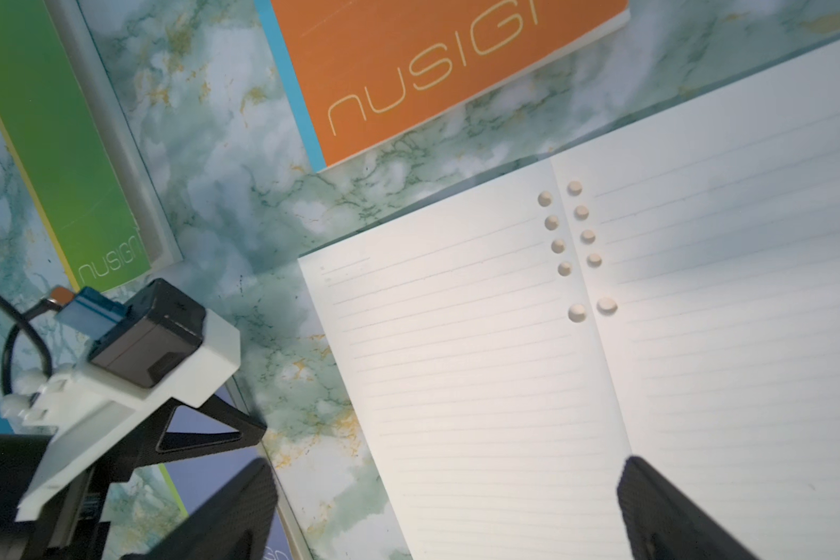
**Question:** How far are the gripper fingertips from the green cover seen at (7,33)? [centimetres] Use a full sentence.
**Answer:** The green cover seen at (7,33) is located 38.1 cm from the end effector's fingertips.

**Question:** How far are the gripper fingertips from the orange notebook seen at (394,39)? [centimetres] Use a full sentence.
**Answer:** The orange notebook seen at (394,39) is located 15.7 cm from the end effector's fingertips.

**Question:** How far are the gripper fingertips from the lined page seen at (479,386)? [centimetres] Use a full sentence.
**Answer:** The lined page seen at (479,386) is located 8.8 cm from the end effector's fingertips.

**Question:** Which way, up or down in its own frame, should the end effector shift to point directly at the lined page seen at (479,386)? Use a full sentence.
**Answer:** In the gripper's frame, pointing straight at the lined page seen at (479,386) requires the gripper to move down.

